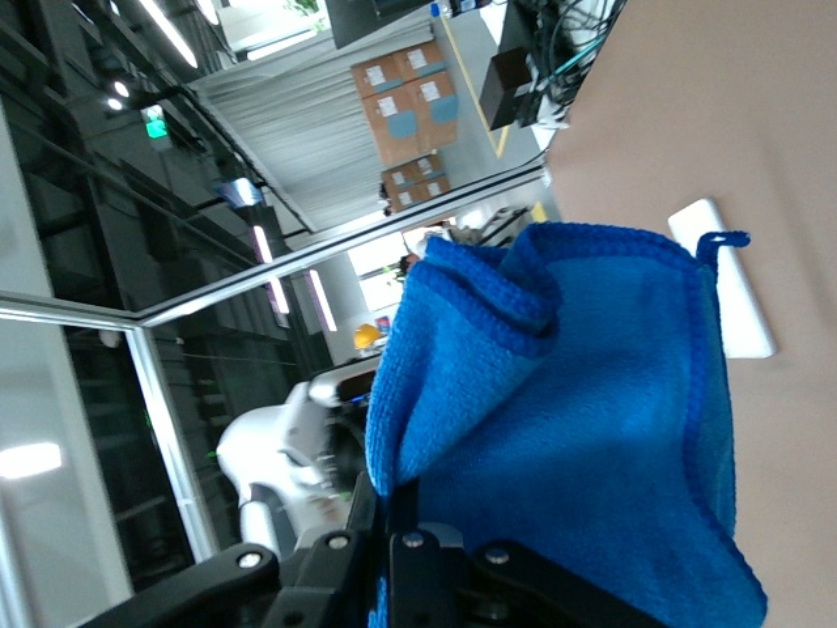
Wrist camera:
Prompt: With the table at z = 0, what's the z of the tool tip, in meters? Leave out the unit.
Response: 0.477

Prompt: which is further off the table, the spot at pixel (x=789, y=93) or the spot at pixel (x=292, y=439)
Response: spot at pixel (x=292, y=439)

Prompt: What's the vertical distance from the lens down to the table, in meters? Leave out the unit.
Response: 0.448

